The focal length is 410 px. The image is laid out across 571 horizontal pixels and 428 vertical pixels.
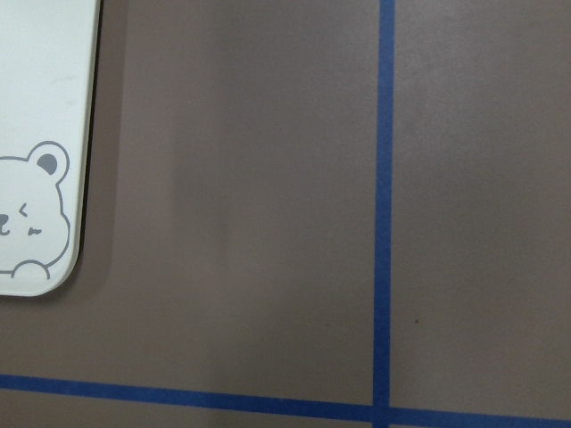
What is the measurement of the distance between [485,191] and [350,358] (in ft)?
0.44

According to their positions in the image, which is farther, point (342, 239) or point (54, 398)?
point (54, 398)

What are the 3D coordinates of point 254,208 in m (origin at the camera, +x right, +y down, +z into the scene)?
(-0.022, -0.003, 0.280)

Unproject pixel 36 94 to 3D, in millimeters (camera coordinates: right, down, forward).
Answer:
(-191, -90, 314)

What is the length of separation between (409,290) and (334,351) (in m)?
0.06

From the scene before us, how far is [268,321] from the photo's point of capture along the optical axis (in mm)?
270

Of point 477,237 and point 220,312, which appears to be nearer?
point 477,237

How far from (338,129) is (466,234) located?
0.10 m

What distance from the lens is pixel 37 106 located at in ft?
1.03

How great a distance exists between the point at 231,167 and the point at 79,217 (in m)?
0.12

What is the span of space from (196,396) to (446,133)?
23.6 cm

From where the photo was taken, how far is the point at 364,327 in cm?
25.9

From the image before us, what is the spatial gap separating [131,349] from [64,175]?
13.6cm

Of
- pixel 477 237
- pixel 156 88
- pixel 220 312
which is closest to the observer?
pixel 477 237

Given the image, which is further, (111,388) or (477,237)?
(111,388)

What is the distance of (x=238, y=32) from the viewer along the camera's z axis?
29.5cm

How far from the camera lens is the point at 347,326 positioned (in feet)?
0.86

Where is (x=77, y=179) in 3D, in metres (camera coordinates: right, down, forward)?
(-0.151, -0.024, 0.297)

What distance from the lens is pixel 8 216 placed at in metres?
0.31

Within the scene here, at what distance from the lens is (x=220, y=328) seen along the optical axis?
27.5 cm

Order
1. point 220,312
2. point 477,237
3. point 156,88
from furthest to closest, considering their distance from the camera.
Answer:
point 156,88 > point 220,312 > point 477,237

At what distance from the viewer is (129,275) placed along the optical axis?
0.948ft

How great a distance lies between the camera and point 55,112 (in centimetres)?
31.0
